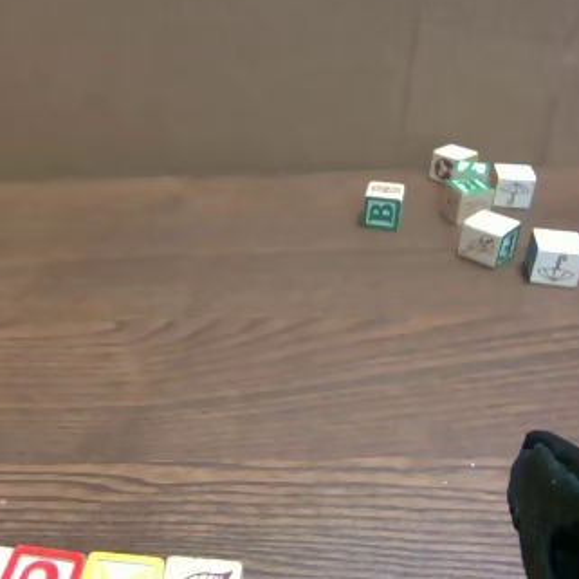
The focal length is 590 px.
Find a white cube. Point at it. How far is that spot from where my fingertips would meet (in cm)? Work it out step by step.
Where the fingertips would meet: at (198, 463), depth ≈ 9.5 cm
White cube: at (556, 251), depth ≈ 39.7 cm
Forward = object depth - fingertip depth = 39.7 - 9.5 = 30.2 cm
Right of the fingertips ≈ 24.1 cm
Down from the fingertips ≈ -3.6 cm
Straight-line distance = sqrt(forward^2 + right^2 + down^2) = sqrt(30.2^2 + 24.1^2 + (-3.6)^2) = 38.8 cm
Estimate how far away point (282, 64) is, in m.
0.563
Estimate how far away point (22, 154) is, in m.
0.633
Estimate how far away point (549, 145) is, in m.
0.585
